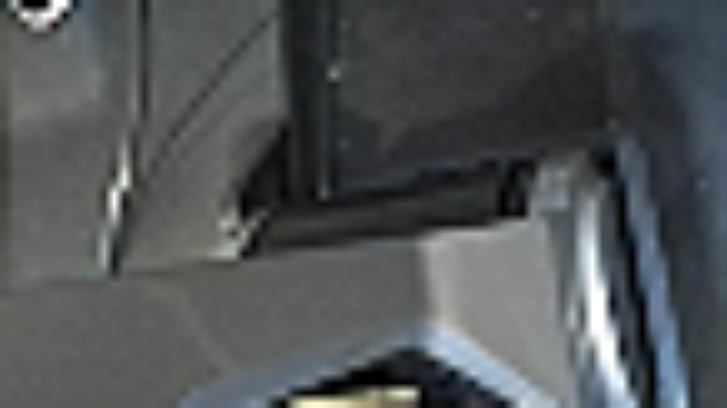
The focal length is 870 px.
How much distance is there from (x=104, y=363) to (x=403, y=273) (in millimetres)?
104

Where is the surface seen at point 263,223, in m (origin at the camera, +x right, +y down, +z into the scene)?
(-0.043, 0.008, 0.410)

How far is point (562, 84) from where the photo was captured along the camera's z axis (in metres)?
0.444

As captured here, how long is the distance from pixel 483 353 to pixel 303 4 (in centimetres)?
31.1

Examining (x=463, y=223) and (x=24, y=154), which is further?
(x=24, y=154)

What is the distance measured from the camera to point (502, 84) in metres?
0.462

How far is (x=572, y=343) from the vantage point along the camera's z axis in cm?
31.2

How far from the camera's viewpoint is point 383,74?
1.650 feet

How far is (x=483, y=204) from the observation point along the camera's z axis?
1.146 ft

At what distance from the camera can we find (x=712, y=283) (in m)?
0.374

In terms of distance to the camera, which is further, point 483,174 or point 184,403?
point 483,174

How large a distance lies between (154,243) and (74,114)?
0.357ft

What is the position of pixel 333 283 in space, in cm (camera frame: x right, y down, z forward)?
(-0.6, 1.9, 21.3)

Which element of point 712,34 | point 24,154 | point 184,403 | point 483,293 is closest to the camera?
point 184,403

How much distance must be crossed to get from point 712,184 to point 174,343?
28.6 centimetres

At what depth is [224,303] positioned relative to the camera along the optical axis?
180mm

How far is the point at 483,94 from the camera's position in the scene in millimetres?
467

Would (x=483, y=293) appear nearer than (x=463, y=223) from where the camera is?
Yes

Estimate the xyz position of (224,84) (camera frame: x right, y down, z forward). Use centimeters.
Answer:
(-7.9, -7.1, 52.4)

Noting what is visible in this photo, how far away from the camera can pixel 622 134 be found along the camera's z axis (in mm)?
363

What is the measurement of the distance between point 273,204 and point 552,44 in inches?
6.69

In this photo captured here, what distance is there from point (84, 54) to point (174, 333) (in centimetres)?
45.3

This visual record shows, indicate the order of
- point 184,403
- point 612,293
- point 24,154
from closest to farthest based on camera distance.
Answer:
point 184,403 → point 612,293 → point 24,154
